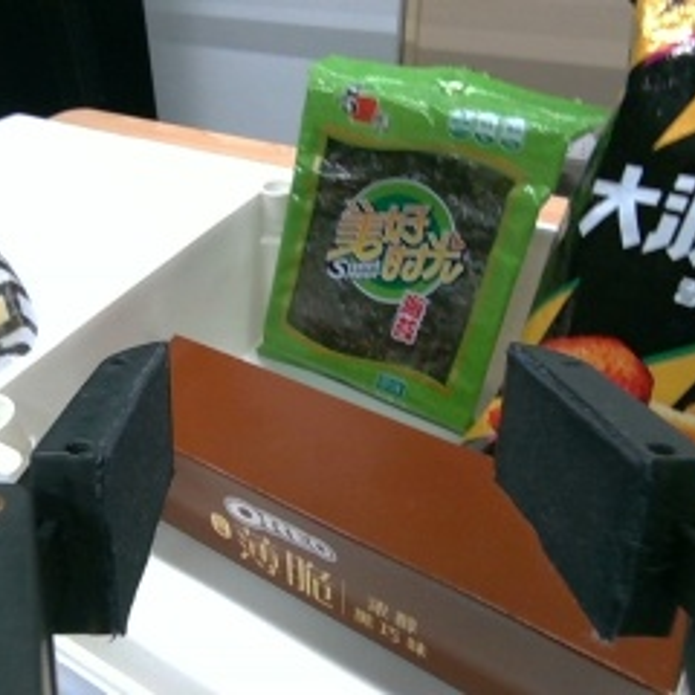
Input: Roughly how far is the brown Oreo box @ (354, 508) from the green packet @ (435, 146) in the actual scene in m? Just the number.
Output: 0.141
Input: To grasp the green packet, what opening width is needed in m? Just the number.
Output: 0.102
Input: In this picture, how far from the camera is the green packet in m? Just the number.
Output: 0.240
